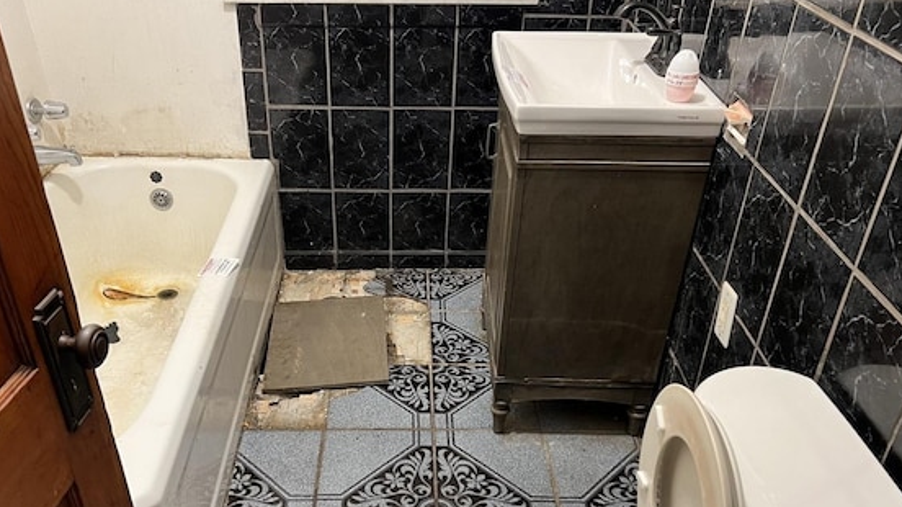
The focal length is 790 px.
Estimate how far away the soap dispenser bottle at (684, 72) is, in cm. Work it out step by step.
Endpoints: (685, 48), (679, 103)
True size ≈ 11.5 cm
Apparent size = √((685 - 679)² + (103 - 48)²) = 55 px
Distance from the camera = focal length · true size / apparent size = 790 · 11.5 / 55 = 165.2 cm
